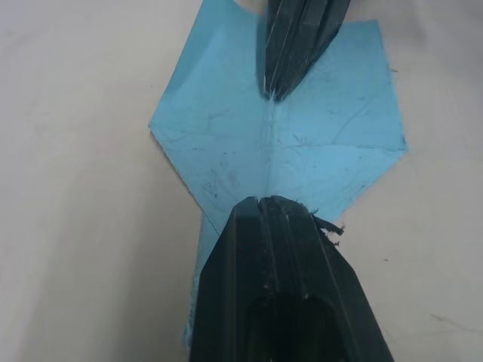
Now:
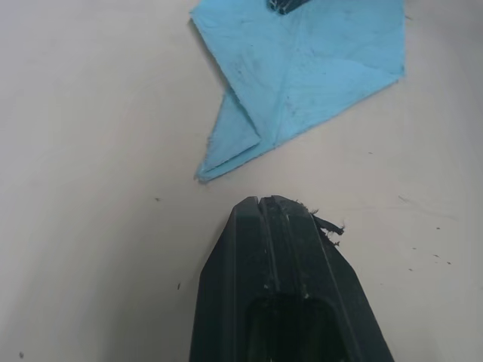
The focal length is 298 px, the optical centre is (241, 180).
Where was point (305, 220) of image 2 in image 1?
on the gripper
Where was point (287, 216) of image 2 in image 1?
on the gripper
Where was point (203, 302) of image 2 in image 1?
on the gripper
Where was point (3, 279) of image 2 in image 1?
out of view
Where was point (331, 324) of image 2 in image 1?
on the gripper
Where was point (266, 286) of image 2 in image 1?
on the gripper
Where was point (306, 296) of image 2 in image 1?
on the gripper
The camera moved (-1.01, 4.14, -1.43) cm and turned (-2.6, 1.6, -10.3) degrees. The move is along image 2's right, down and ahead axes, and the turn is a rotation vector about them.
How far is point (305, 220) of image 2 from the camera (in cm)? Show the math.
In image 1: it moves with the camera, so can't triangulate
Estimated depth ~ 7.1 cm
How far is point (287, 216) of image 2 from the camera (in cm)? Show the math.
In image 1: it moves with the camera, so can't triangulate
Estimated depth ~ 7.2 cm
